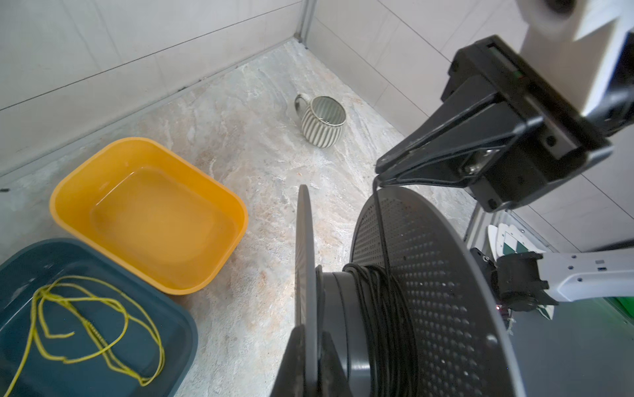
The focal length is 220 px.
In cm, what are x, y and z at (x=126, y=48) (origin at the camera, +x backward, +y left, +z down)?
(-38.6, 31.2, -26.6)

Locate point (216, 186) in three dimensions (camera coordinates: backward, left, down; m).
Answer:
(-0.369, 0.150, -0.038)

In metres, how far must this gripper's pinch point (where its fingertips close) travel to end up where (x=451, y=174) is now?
0.16

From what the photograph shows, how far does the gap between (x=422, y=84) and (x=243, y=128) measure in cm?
49.9

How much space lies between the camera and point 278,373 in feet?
0.22

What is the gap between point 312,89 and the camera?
24.14 inches

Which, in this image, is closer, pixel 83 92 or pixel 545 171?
pixel 545 171

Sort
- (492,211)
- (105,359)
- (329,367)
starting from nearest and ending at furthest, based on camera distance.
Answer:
(329,367) → (492,211) → (105,359)

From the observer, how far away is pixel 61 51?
0.33 meters

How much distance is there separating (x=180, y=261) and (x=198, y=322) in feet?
0.31

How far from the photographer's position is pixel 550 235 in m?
0.62

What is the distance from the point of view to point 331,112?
525 mm

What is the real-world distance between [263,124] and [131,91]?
10.14 inches

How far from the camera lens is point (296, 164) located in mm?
503

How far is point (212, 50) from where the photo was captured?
51.7cm

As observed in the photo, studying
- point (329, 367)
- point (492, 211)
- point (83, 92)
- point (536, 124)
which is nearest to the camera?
point (329, 367)

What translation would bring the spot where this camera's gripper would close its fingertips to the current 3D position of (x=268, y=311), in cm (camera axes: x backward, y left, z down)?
(-28.2, 6.3, 10.7)

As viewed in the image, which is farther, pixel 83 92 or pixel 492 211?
pixel 83 92

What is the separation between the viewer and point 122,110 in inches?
17.48

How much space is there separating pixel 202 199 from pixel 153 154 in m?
0.10

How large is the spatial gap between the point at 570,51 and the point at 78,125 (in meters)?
0.62

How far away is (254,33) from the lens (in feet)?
1.91

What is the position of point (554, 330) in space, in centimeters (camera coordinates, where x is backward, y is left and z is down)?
(-52.6, -59.3, 26.3)

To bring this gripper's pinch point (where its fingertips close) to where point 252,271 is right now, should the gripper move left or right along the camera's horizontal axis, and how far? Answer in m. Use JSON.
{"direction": "left", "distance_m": 0.094}

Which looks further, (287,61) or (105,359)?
(287,61)

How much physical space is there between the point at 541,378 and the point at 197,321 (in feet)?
2.30

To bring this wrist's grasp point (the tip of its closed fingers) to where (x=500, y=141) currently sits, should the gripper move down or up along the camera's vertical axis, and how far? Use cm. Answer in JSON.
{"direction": "up", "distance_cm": 9.1}
